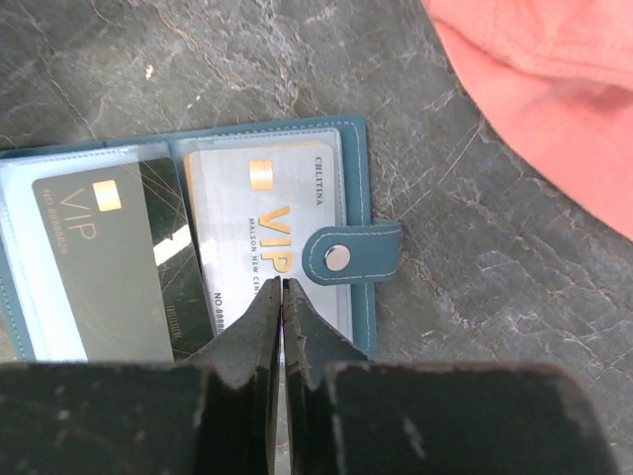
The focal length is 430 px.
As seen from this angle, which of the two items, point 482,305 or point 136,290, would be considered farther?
point 482,305

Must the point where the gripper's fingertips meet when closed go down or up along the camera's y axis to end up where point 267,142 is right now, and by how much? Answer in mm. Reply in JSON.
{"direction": "up", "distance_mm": 54}

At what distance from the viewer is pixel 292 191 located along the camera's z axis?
16.5 centimetres

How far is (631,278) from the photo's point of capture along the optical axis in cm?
19.1

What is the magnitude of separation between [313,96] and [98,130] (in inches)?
3.34

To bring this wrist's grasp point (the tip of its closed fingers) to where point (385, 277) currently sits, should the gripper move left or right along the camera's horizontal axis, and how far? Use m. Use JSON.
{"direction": "right", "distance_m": 0.038}

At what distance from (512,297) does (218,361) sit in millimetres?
153

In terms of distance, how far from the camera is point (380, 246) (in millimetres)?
159

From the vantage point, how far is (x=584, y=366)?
0.202 m

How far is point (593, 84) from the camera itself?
0.160 metres

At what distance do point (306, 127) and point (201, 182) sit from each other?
0.147 feet

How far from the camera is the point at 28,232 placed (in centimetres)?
15.5

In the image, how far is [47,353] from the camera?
17.1 centimetres

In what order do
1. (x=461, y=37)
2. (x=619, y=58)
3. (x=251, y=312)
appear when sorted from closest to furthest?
(x=251, y=312) < (x=619, y=58) < (x=461, y=37)

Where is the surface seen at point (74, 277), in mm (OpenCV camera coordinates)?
(-95, 16, 160)

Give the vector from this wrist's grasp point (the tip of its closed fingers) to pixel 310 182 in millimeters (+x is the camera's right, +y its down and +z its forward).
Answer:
(10, -38, 17)

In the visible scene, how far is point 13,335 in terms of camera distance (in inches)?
7.04

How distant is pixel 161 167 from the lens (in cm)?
15.2

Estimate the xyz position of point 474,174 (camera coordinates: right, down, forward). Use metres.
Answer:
(0.063, -0.025, 0.175)

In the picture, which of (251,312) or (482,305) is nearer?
(251,312)

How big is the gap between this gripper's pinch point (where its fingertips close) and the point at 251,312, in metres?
0.044

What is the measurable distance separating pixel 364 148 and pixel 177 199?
0.074 metres

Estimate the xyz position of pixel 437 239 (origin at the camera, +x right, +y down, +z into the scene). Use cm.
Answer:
(5.0, 0.1, 18.2)

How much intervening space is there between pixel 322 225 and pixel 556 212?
3.79 inches

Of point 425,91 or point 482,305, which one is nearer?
point 425,91

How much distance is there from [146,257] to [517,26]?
0.507 feet

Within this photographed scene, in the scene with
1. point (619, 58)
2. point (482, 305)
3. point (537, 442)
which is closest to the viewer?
point (537, 442)
